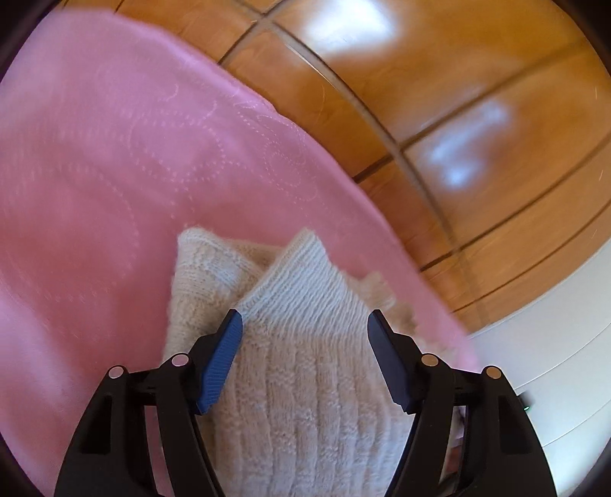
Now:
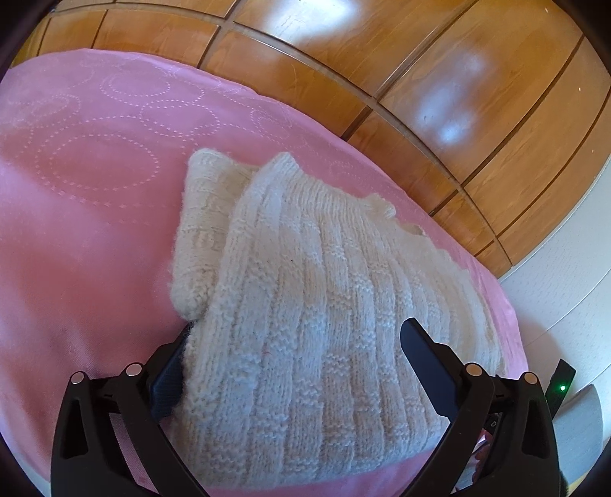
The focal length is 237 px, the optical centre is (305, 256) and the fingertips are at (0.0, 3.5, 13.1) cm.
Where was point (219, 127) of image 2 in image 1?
[223, 168]
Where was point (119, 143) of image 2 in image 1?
[92, 190]
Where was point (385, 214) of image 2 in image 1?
[382, 305]
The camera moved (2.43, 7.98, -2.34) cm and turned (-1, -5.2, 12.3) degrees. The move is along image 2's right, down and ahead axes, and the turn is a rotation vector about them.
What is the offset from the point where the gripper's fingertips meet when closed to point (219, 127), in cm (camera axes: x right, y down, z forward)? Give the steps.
In image 1: (223, 168)
Lens distortion: too large to triangulate
Estimated depth ≈ 23.7 cm
Right of the camera ≈ -10.2 cm
Down from the camera ≈ -15.2 cm
Offset = (right, down, depth) - fingertips = (-10.2, -15.2, 23.7) - (0.0, 3.5, 13.1) = (-10.2, -18.7, 10.6) cm
Between the fingers? no
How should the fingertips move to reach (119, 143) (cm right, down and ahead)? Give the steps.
In image 1: (92, 190)
Lens distortion: too large to triangulate
Estimated depth ≈ 13.6 cm
Right of the camera ≈ -15.9 cm
Down from the camera ≈ -9.6 cm
Offset = (right, down, depth) - fingertips = (-15.9, -9.6, 13.6) - (0.0, 3.5, 13.1) = (-15.9, -13.1, 0.5) cm
Between the fingers? no
